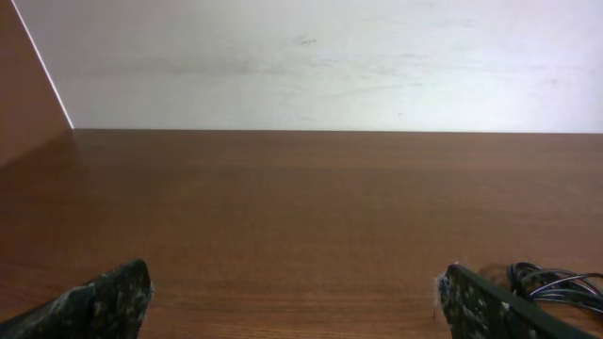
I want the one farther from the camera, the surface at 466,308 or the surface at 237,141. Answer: The surface at 237,141
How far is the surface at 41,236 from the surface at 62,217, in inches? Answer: 1.4 inches
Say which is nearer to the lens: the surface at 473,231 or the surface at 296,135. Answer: The surface at 473,231
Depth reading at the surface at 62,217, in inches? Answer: 15.5 inches
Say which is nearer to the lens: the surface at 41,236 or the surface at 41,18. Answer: The surface at 41,236
